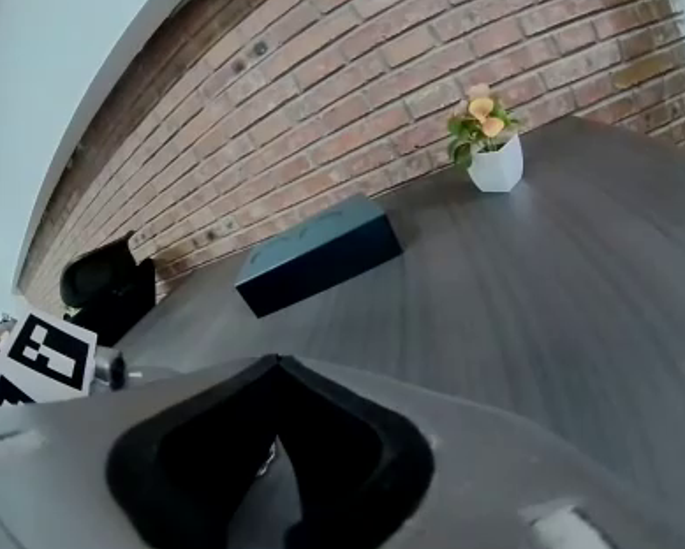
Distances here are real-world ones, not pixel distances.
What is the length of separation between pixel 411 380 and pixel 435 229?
0.234m

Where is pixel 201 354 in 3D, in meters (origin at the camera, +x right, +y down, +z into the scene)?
(-0.213, 0.132, 0.378)

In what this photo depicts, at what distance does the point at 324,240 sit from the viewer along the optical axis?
35.8cm

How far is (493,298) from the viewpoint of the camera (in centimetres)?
24.0

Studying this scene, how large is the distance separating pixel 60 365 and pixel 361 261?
13.38 inches

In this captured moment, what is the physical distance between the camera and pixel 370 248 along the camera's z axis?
1.193 ft

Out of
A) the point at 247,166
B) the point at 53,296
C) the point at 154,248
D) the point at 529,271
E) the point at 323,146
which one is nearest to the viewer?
the point at 529,271

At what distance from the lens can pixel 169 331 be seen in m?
0.500

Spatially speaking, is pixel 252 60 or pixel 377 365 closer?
pixel 377 365

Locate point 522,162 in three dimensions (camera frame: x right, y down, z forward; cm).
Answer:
(27.5, -15.3, 35.6)

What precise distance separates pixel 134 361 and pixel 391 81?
0.785m

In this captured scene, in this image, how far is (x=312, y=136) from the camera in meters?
0.554

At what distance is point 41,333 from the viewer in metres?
0.113

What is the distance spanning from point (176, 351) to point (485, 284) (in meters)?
0.472

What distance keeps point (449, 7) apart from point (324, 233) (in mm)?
506

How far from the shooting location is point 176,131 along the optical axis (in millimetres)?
579

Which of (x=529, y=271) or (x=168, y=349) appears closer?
(x=529, y=271)

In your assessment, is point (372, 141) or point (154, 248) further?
point (154, 248)

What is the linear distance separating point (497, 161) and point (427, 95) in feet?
0.822

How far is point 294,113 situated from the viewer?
52.6 centimetres

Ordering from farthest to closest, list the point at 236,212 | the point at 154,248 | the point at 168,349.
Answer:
1. the point at 154,248
2. the point at 236,212
3. the point at 168,349

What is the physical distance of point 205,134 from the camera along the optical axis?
57.8cm

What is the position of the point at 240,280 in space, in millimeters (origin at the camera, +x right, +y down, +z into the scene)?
(-147, 12, 371)
